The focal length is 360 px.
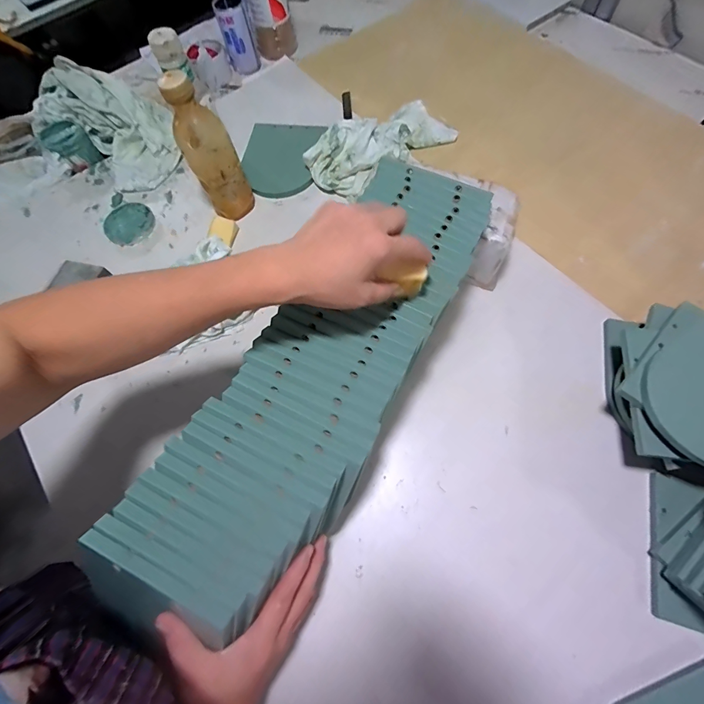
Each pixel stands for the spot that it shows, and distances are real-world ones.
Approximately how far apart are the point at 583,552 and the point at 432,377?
0.841 feet

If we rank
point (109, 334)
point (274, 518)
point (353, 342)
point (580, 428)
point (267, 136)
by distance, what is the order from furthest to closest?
1. point (267, 136)
2. point (580, 428)
3. point (353, 342)
4. point (274, 518)
5. point (109, 334)

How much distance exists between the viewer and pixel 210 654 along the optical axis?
290 mm

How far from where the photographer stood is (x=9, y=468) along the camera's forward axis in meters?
1.315

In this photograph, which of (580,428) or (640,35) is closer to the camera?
(580,428)

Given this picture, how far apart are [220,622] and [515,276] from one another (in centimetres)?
54.6

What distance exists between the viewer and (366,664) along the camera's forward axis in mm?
378

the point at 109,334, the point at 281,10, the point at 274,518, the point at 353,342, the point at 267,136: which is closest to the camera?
the point at 109,334

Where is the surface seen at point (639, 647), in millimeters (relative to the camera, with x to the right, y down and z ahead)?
(293, 302, 366)

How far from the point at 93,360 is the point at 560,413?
0.507m

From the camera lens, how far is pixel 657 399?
0.402 metres

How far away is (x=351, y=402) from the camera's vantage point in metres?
0.338

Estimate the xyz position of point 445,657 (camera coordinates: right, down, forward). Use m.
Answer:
(0.097, 0.317, 0.373)

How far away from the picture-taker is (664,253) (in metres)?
0.553

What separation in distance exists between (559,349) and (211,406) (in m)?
0.455

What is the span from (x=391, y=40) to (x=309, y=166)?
18.35 inches

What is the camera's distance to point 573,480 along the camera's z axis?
429mm

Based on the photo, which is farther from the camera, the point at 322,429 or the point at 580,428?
the point at 580,428

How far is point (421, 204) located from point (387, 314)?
0.155m

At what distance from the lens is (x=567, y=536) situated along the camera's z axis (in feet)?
1.344

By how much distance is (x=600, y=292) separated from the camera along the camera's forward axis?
53.7cm

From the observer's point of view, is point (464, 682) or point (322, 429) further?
point (464, 682)

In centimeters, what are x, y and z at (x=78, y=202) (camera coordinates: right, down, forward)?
(-49.6, -27.1, 65.2)
